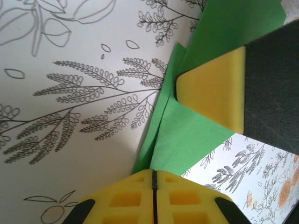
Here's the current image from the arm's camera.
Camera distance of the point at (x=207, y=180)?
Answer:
137 mm
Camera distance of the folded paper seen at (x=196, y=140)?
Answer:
120 mm
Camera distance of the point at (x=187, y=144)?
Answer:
115 mm
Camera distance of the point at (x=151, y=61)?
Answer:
92 mm
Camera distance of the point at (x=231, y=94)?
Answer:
73 mm
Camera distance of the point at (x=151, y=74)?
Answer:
94 mm
